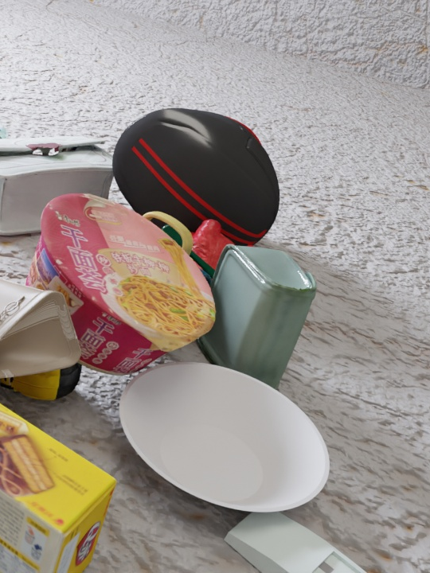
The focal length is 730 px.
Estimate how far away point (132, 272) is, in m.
0.62
